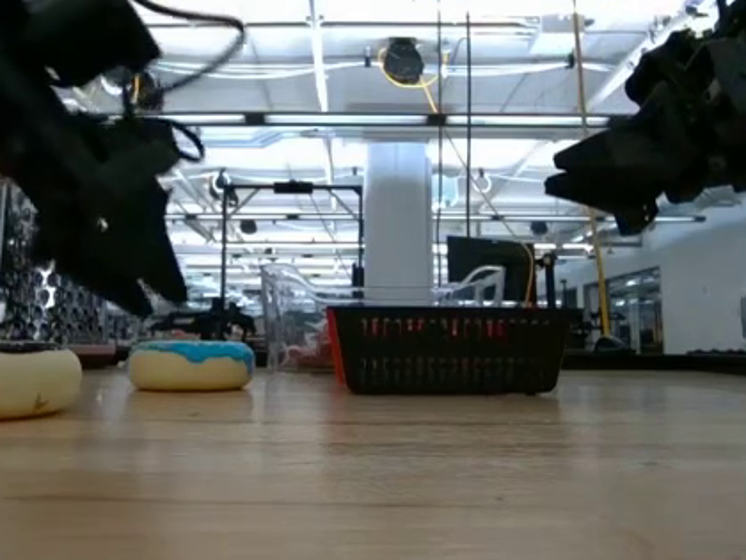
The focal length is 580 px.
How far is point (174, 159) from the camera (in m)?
0.349
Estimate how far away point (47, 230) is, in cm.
43.7
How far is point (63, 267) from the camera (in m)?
0.423
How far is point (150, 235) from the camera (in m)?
0.380
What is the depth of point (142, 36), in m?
0.387
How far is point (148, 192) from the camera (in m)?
0.363
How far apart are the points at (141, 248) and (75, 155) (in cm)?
7.5
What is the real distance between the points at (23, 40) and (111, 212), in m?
0.145
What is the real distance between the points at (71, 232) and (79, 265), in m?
0.028
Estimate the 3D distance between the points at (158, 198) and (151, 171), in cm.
3.4
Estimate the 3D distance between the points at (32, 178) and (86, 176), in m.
0.080
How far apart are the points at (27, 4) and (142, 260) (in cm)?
18.8
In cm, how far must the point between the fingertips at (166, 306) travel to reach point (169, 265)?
4.8
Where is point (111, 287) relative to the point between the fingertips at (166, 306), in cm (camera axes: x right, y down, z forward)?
-4.6, -1.4, 1.3
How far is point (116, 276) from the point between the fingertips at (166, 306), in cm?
5.2
